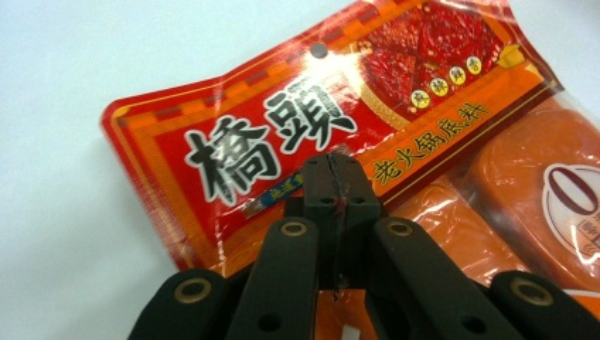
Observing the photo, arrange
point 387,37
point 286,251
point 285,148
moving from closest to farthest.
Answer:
point 286,251 < point 285,148 < point 387,37

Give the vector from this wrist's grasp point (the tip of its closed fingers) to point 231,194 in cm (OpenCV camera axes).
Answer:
(-3.5, 0.2, 0.2)

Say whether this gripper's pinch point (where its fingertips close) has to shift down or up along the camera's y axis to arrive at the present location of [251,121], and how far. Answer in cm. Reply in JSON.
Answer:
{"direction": "up", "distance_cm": 2.7}

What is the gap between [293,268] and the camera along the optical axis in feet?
0.189

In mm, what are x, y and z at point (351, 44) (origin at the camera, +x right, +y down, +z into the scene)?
(22, -53, 129)

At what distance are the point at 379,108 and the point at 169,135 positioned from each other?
79 millimetres

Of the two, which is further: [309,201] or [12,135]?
[12,135]

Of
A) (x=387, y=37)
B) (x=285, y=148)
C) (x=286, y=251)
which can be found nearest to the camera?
(x=286, y=251)

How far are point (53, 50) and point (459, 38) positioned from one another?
191 millimetres

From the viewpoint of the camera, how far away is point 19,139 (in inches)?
5.10

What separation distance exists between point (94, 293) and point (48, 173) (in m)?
0.054

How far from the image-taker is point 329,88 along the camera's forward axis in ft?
0.401

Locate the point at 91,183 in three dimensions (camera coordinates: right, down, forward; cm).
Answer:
(-8.5, 0.5, 12.4)

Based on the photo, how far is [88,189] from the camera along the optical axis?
123 mm

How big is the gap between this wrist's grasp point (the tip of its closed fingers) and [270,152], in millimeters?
25

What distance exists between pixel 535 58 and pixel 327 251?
13.6 centimetres

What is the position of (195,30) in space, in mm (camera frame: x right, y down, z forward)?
(-54, -72, 157)

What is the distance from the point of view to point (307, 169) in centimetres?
9.3

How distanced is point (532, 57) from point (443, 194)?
0.085 metres

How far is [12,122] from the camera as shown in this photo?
13.2 centimetres

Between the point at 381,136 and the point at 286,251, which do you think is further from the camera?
the point at 381,136

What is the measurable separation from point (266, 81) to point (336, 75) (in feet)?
0.096

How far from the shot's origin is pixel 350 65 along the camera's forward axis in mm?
123

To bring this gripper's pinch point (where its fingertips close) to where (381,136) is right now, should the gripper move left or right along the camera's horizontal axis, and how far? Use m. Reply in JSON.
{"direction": "right", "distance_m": 0.020}

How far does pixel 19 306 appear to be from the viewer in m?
0.106

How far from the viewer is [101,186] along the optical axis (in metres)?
0.124

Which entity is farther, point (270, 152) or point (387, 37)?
point (387, 37)
